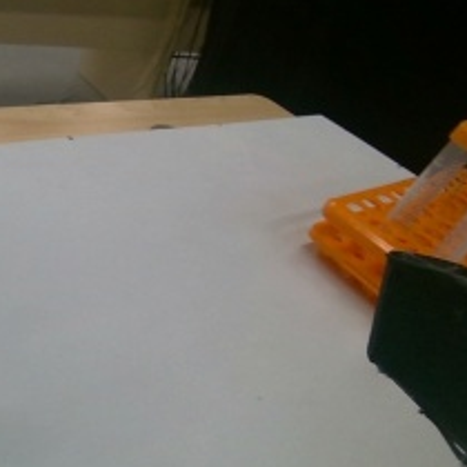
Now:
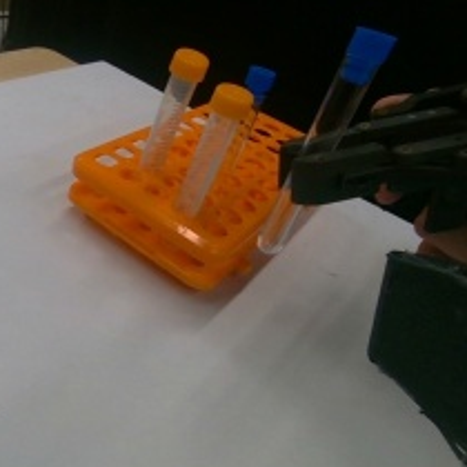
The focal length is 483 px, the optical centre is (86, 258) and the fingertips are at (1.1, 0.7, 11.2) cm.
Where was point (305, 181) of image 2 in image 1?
out of view
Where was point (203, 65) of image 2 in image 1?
out of view
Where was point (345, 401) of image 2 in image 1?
out of view
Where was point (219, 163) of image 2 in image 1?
out of view
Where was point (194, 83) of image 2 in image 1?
out of view
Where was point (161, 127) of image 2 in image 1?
[422, 187]
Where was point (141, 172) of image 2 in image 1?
[389, 224]
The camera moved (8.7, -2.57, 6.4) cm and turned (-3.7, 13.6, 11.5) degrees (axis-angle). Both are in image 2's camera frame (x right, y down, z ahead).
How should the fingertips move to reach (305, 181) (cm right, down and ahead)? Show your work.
In image 1: out of view, so can't triangulate
Depth by eye ≈ 21.8 cm
Right of the camera = (x - centre x) · depth / focal length = (305 - 86) · 21.8 / 483 = 9.9 cm
Down from the camera = (y - centre y) · depth / focal length = (181 - 258) · 21.8 / 483 = -3.5 cm
From the fingertips = (right, down, depth) - fingertips = (9.9, -3.5, 21.8) - (1.1, 0.7, 11.2) = (8.8, -4.2, 10.6) cm
Between the fingers? no
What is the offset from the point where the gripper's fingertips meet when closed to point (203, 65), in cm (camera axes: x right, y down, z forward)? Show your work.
In image 1: out of view, so can't triangulate
Depth by eye ≈ 27.8 cm
Right of the camera = (x - centre x) · depth / focal length = (203 - 86) · 27.8 / 483 = 6.7 cm
Down from the camera = (y - centre y) · depth / focal length = (65 - 258) · 27.8 / 483 = -11.1 cm
From the fingertips = (right, down, depth) - fingertips = (6.7, -11.1, 27.8) - (1.1, 0.7, 11.2) = (5.6, -11.8, 16.6) cm
Between the fingers? no
